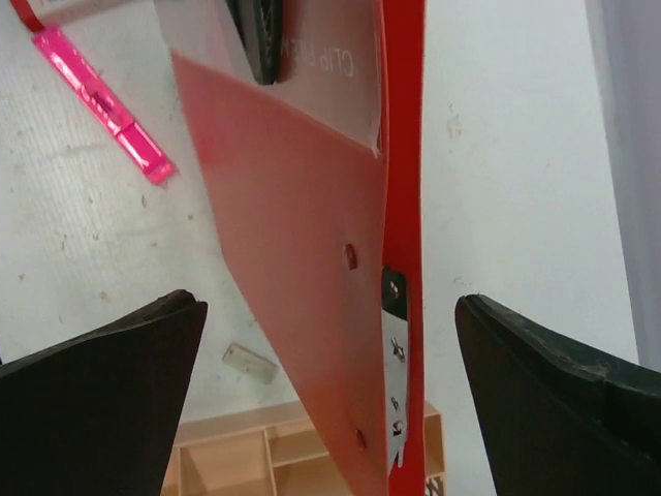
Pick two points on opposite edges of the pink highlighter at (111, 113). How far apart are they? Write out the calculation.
True size: about 16.2 cm
Opposite edges: (42, 31), (166, 178)
Size in the image = sqrt((166 - 42)^2 + (178 - 31)^2) = 192 px
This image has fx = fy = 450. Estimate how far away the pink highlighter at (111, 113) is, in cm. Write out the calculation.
Depth = focal length * true size / size in the image = 450 * 16.2 / 192 = 38.0 cm
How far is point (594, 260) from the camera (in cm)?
56.7
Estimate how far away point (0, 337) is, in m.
0.400
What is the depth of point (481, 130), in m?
0.511
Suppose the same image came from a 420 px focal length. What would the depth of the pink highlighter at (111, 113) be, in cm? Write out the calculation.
Depth = focal length * true size / size in the image = 420 * 16.2 / 192 = 35.4 cm
